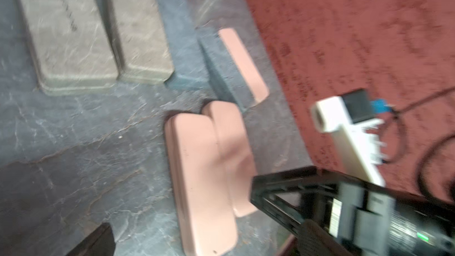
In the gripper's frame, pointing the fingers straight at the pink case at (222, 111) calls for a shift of 1.0 inches right and 1.3 inches down.
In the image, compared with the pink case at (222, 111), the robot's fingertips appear lower.
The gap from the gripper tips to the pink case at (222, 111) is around 8.6 inches.
